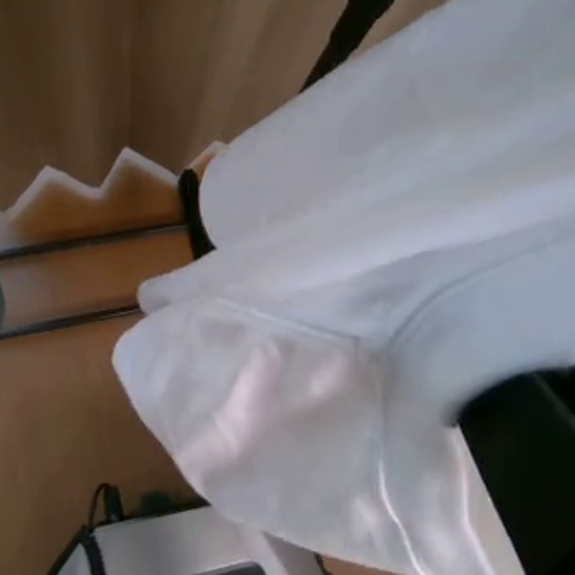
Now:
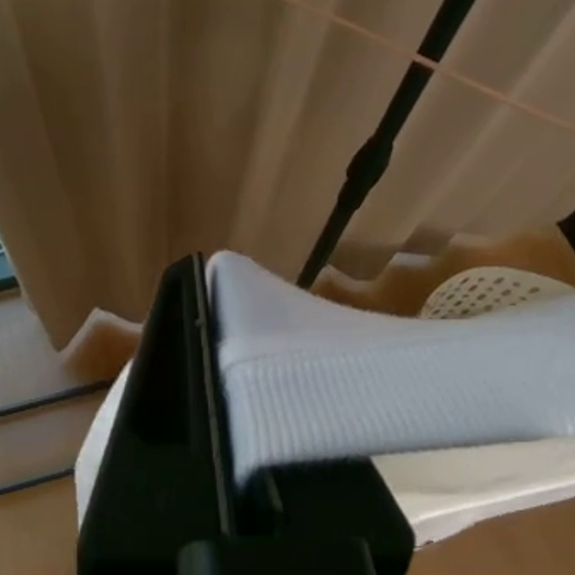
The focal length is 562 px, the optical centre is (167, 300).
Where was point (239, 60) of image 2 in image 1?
out of view
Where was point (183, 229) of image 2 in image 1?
[148, 76]
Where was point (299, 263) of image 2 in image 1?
hidden
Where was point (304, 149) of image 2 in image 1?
out of view
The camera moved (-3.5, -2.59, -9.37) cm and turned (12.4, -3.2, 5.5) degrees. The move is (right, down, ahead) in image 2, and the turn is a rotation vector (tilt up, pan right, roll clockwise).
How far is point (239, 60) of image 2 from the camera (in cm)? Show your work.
Same point in image 1: out of view, so can't triangulate
Estimated depth ≈ 70.5 cm
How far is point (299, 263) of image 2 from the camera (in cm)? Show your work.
Same point in image 1: hidden, so can't triangulate
Estimated depth ≈ 127.3 cm
